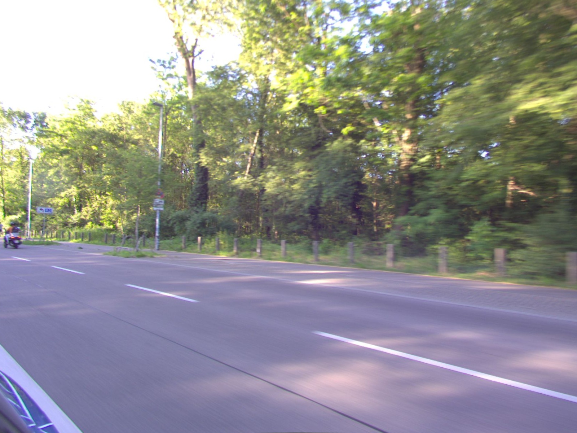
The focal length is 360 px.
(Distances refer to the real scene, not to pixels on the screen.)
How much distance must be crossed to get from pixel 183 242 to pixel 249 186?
6584mm

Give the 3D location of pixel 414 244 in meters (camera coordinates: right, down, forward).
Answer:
(5.98, 1.30, 16.81)

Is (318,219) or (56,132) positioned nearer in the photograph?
(318,219)

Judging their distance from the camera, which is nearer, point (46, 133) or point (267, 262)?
point (267, 262)

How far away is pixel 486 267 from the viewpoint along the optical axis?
37.3 feet

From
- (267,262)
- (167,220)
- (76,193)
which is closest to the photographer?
(267,262)

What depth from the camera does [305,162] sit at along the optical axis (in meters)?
20.1

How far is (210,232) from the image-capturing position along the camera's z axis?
22559mm

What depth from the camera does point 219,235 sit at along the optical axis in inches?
801

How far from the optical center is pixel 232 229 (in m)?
23.0

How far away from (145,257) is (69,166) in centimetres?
3552

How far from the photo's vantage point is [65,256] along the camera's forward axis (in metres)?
18.5

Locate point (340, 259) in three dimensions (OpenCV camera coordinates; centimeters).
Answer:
(214, 171, 1461)

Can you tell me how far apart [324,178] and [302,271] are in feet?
23.1

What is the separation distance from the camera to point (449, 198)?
1531cm

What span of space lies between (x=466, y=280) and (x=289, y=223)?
46.1 feet

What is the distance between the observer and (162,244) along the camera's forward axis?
966 inches

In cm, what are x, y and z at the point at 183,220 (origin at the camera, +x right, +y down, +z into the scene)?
(-725, 29, 2526)

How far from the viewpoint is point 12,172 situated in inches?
2219

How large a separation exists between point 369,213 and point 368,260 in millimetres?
6078

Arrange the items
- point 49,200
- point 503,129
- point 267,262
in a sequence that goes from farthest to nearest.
point 49,200, point 267,262, point 503,129

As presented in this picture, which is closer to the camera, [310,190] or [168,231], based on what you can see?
[310,190]

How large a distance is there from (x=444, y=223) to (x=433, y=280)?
16.1ft
